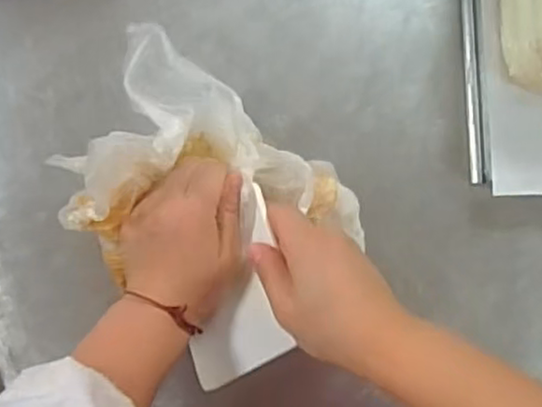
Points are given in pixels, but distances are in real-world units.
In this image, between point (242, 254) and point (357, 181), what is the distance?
0.111m

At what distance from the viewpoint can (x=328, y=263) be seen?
397 mm

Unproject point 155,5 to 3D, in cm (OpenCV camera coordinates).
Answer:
(-8.8, -15.1, 49.2)

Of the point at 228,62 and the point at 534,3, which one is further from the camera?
the point at 228,62

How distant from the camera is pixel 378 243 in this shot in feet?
1.654

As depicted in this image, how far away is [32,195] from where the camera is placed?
489mm

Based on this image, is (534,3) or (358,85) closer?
(534,3)

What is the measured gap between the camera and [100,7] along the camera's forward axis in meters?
0.490

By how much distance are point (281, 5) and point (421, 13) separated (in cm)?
10.9

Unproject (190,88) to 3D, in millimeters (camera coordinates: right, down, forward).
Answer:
(-55, -78, 443)

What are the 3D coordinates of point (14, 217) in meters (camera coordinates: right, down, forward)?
(-0.191, 0.010, 0.487)

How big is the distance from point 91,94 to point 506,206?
31.9 centimetres

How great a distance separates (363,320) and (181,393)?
16.8cm

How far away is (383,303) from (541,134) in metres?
0.196

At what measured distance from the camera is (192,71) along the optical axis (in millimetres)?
441

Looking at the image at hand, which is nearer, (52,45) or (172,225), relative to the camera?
(172,225)

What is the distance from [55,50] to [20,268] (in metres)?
0.164

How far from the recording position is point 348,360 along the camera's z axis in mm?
391

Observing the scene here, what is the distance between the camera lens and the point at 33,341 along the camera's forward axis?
484mm

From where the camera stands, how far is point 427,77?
20.19 inches

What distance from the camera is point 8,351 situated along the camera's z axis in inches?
19.02
